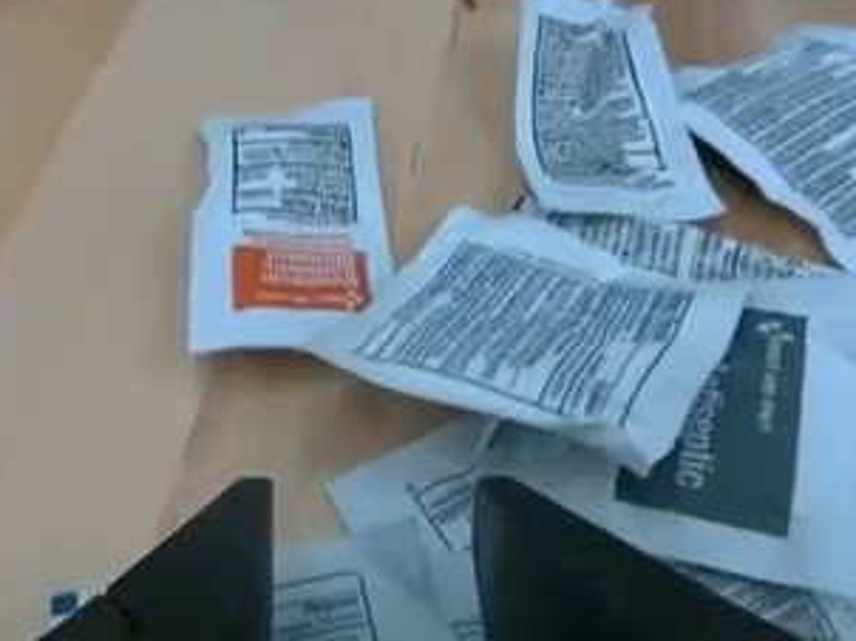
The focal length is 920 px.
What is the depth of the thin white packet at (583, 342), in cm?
12.9
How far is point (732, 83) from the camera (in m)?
0.170
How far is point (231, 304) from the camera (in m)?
0.143
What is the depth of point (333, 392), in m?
0.136
